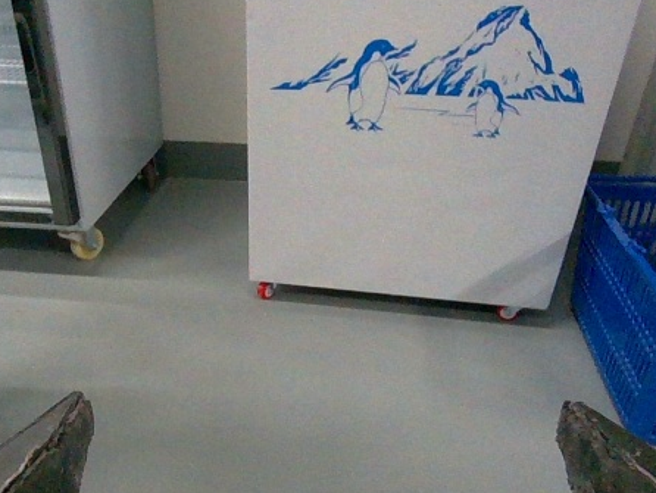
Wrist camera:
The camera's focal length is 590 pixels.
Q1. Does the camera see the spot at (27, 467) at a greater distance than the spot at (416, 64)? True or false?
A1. False.

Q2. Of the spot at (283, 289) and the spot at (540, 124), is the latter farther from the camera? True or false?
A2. False.

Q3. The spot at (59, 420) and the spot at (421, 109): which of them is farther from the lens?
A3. spot at (421, 109)

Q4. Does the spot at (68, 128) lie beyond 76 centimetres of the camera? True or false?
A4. True.

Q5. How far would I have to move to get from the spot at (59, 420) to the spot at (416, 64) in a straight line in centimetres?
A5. 83.7

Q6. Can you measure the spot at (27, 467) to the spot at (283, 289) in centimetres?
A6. 100.9

